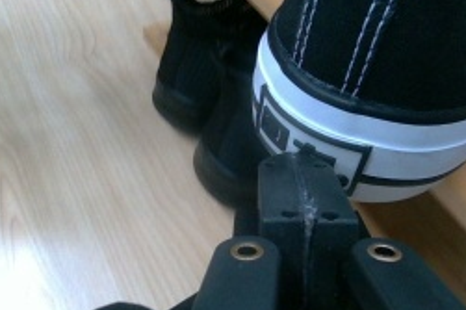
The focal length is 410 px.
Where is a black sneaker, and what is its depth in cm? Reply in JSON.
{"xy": [210, 25], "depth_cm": 29.2}
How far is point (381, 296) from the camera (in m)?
0.064
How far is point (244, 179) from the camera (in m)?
0.297
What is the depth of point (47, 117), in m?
0.390
